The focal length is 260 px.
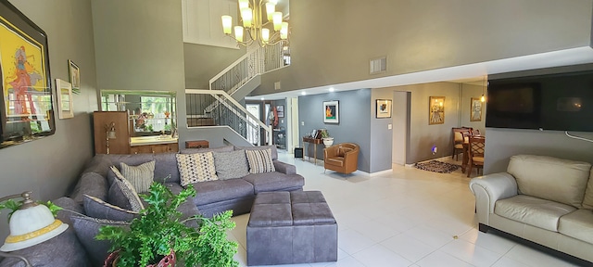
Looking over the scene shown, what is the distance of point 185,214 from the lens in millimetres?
2494

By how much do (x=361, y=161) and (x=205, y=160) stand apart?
3.69 metres

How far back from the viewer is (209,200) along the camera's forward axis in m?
3.40

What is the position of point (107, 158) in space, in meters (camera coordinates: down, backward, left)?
(0.33, -3.38, 2.49)

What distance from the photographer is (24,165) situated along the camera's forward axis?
174cm

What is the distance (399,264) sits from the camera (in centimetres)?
257

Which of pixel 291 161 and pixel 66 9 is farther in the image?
pixel 291 161

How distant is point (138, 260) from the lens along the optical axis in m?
1.14

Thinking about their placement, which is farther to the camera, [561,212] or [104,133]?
[104,133]

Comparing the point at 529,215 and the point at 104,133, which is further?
the point at 104,133

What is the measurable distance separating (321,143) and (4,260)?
20.0 ft

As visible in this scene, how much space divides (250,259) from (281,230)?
0.42 meters

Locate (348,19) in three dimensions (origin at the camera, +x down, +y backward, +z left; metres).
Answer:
(-1.98, -4.44, -0.90)

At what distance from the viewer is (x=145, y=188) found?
10.7ft

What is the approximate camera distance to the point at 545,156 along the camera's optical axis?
333cm

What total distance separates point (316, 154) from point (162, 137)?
160 inches

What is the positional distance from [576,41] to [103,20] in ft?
21.8

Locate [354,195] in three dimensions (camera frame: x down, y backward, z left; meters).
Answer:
(1.12, -4.66, -1.05)

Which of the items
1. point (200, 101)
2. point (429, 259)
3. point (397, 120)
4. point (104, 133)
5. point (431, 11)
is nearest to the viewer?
point (429, 259)

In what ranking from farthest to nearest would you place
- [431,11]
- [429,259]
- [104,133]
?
[104,133], [431,11], [429,259]

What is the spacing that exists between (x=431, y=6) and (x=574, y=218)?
2754mm

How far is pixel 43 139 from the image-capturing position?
208cm

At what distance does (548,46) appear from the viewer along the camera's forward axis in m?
2.43
